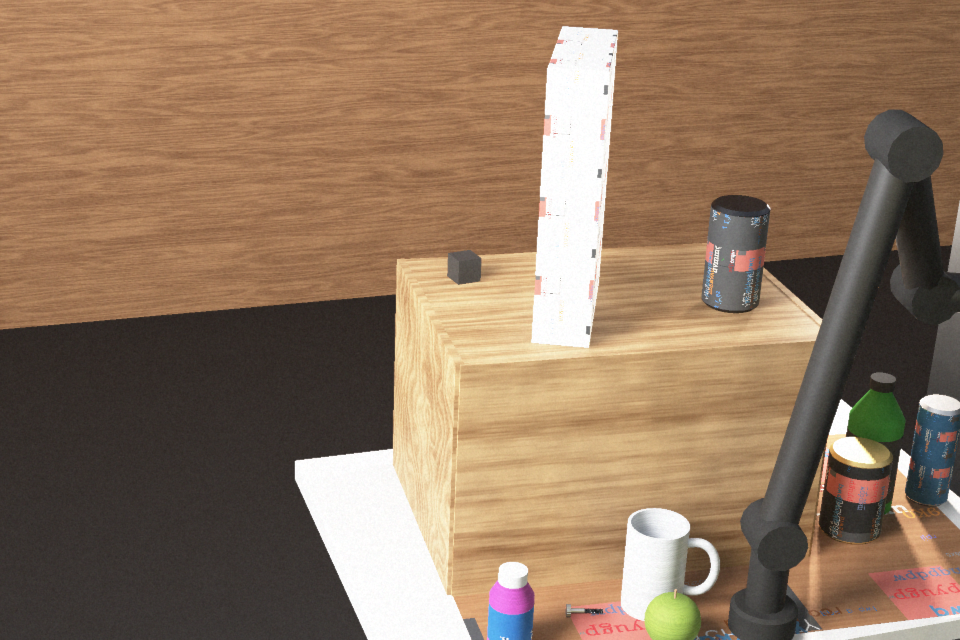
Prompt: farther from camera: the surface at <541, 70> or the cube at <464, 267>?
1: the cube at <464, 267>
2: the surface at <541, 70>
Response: 2

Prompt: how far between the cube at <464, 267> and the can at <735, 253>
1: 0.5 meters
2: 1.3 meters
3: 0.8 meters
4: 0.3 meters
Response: 4

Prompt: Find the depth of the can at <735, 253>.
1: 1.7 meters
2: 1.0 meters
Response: 1

